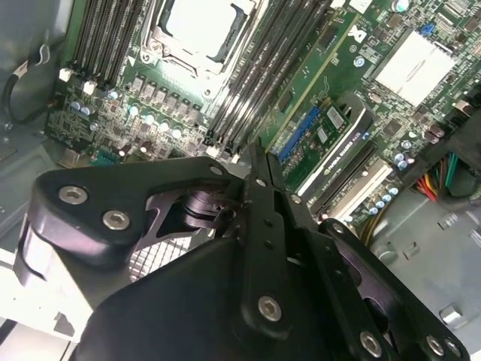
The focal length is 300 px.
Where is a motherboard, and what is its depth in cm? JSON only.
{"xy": [233, 65], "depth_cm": 23.8}
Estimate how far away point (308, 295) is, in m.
0.084
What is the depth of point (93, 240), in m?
0.067
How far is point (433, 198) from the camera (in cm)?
24.1
